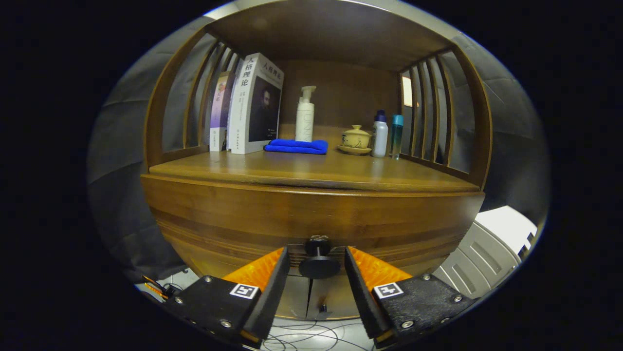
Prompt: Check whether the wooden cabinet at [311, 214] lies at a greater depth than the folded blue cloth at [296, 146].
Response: no

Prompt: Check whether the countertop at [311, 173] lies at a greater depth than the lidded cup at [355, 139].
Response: no

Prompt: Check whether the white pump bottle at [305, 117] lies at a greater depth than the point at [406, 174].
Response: yes

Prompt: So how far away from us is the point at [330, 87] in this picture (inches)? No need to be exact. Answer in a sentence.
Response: The distance between the lens and the point at [330, 87] is 16in.

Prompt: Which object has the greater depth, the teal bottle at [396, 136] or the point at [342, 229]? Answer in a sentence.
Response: In this photo, of the teal bottle at [396, 136] and the point at [342, 229], the more distant one is the teal bottle at [396, 136].

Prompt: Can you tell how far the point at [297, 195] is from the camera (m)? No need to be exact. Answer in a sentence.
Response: The point at [297, 195] has a depth from the camera of 0.14m.

